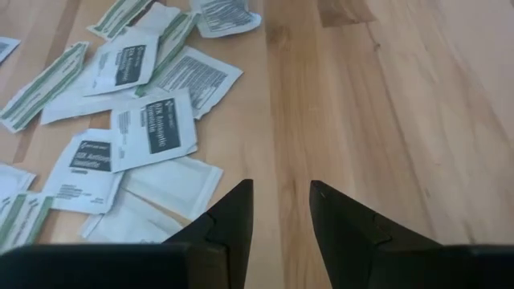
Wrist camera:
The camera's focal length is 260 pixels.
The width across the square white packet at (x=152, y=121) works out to 5.5cm.
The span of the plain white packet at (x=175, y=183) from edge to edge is 3.1cm.
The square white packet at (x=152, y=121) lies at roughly 17.6cm from the camera.
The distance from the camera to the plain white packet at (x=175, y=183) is 15.7cm.
